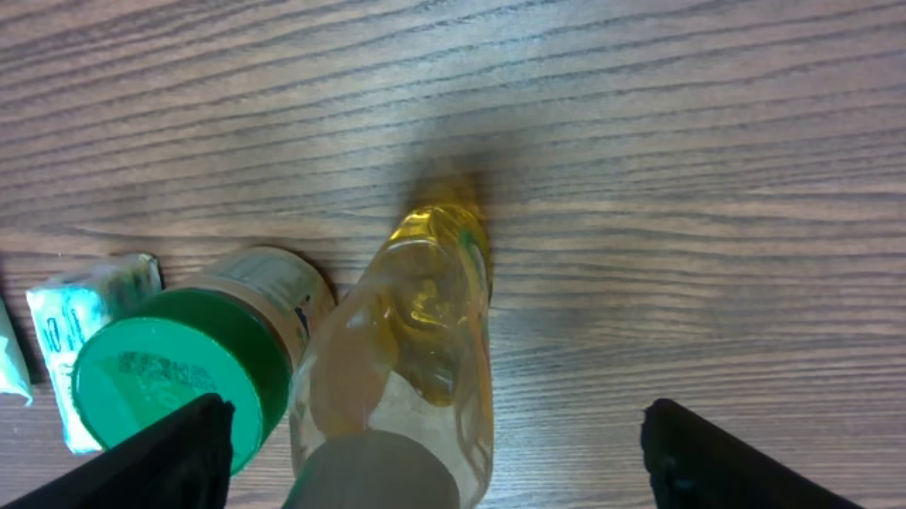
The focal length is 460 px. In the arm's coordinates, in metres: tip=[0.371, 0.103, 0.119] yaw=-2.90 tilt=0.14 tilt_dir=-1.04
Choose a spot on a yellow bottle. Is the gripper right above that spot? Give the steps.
Yellow bottle: at (411, 340)
Going straight down, the gripper lands at: (448, 420)
Gap right in the image ≈ -0.009 m
Gap up in the image ≈ 0.014 m
Image right, in the arm's axes = (cos(yaw), sin(yaw)) = (cos(-2.90), sin(-2.90)) = (-0.971, -0.239)
Image up, in the arm's axes = (-sin(yaw), cos(yaw)) = (0.239, -0.971)
Move = gap right × image right + gap up × image up = -0.009 × (-0.971, -0.239) + 0.014 × (0.239, -0.971) = (0.012, -0.011) m
Goal = tip + move = (0.371, 0.103) + (0.012, -0.011) = (0.383, 0.092) m
Length of the move = √(0.012² + (-0.011)²) = 0.016 m
Lined up (within 0.02 m)? 0.016 < 0.02, so yes
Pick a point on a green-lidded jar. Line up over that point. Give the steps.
Green-lidded jar: at (169, 382)
Going straight down, the gripper lands at: (448, 420)
Gap right in the image ≈ -0.093 m
Gap up in the image ≈ -0.023 m (as if seen from straight overhead; perspective puts the point's pixel above the landing spot)
Image right, in the arm's axes = (cos(yaw), sin(yaw)) = (cos(-2.90), sin(-2.90)) = (-0.971, -0.239)
Image up, in the arm's axes = (-sin(yaw), cos(yaw)) = (0.239, -0.971)
Move = gap right × image right + gap up × image up = -0.093 × (-0.971, -0.239) + (-0.023) × (0.239, -0.971) = (0.085, 0.045) m
Goal = tip + move = (0.371, 0.103) + (0.085, 0.045) = (0.456, 0.148) m
Length of the move = √(0.085² + 0.045²) = 0.096 m
Already lined up (within 0.02 m)? 0.096 ≥ 0.02, so no
